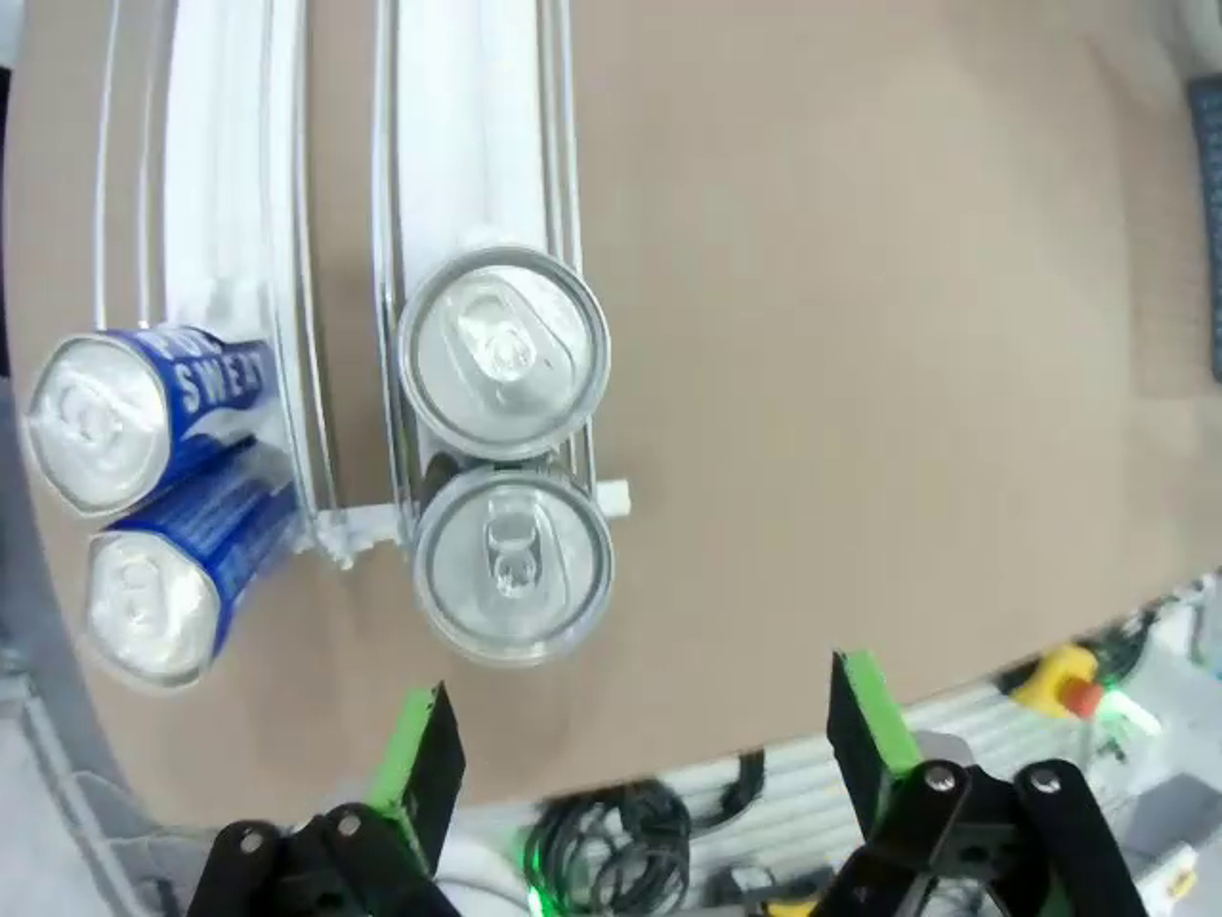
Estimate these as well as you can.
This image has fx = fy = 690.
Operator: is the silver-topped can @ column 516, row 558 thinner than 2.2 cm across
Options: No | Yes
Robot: No
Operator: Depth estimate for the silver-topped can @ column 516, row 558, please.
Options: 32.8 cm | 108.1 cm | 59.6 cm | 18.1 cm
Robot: 18.1 cm
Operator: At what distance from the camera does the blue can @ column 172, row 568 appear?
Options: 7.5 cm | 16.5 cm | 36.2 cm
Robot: 16.5 cm
